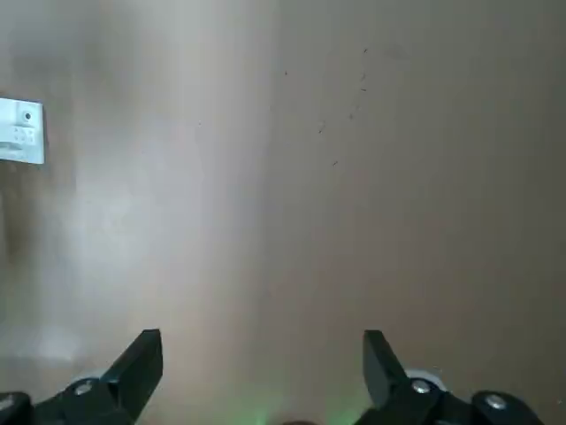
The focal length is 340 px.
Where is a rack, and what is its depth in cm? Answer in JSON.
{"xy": [19, 142], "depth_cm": 53.3}
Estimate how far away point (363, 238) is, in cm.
57.1
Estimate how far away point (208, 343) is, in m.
0.631
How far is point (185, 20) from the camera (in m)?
0.515
